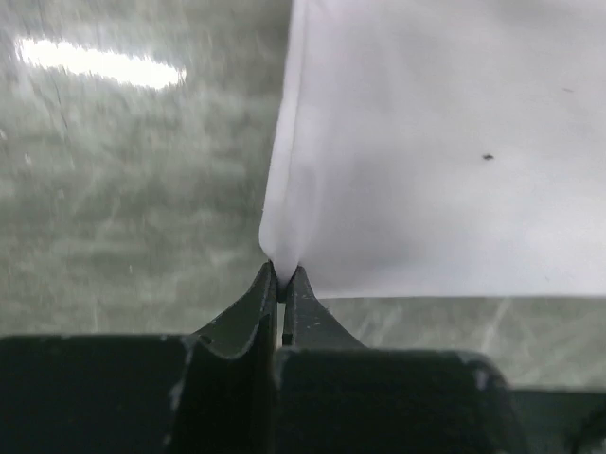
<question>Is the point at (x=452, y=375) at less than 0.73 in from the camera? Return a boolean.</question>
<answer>false</answer>
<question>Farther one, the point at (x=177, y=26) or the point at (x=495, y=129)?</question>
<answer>the point at (x=495, y=129)</answer>
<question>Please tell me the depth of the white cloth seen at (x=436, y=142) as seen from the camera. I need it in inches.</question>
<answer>5.6 in</answer>
